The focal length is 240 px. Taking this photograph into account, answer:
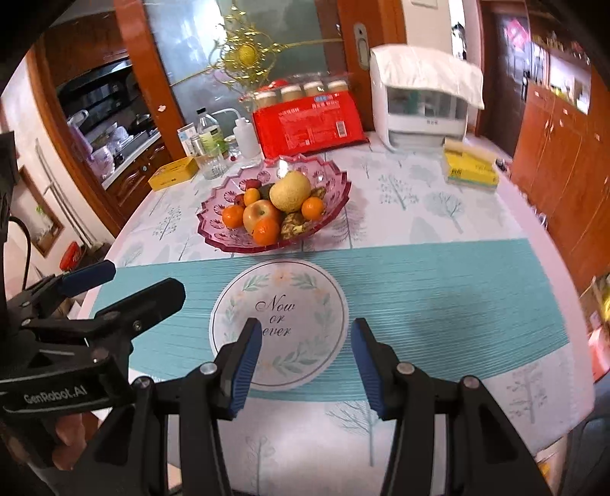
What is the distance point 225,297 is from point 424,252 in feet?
1.073

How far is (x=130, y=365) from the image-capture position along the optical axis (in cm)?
29.3

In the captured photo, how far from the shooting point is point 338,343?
0.921ft

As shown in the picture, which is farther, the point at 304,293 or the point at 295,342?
the point at 304,293

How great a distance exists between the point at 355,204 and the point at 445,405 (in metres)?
0.411

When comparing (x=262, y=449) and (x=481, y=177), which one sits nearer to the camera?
(x=262, y=449)

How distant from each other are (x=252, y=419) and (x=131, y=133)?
2.285m

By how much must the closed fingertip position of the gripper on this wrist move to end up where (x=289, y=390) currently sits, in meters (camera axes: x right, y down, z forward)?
(-0.021, 0.119, 0.123)

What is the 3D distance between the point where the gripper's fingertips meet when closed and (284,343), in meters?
0.180

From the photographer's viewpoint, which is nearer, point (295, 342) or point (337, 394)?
point (337, 394)

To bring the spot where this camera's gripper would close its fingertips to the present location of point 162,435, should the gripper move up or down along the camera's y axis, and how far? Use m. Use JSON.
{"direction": "down", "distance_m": 0.025}

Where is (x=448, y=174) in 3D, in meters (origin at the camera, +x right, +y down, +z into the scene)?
(0.319, -0.197, 0.424)

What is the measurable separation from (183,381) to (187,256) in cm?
41.3

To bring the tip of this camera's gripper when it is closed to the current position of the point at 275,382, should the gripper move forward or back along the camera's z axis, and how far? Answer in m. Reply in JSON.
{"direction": "forward", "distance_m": 0.131}

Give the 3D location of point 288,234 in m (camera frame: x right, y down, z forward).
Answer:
(-0.026, -0.042, 0.342)

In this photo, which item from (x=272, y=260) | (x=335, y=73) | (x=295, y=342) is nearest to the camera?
(x=295, y=342)

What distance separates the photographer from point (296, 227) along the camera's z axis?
0.336 meters

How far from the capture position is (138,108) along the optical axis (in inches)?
58.17

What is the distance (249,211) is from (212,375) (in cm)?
33.4

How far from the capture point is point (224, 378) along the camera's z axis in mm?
75

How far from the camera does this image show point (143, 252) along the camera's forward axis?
473 millimetres

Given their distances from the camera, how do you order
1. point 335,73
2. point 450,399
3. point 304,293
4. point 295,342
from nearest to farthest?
1. point 450,399
2. point 295,342
3. point 304,293
4. point 335,73

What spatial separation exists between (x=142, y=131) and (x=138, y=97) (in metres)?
0.579

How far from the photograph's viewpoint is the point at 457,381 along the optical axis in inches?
8.45

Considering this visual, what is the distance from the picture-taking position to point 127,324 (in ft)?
0.240

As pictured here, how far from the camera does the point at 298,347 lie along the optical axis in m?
0.286

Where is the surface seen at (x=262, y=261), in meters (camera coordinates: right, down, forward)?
(-0.073, -0.002, 0.387)
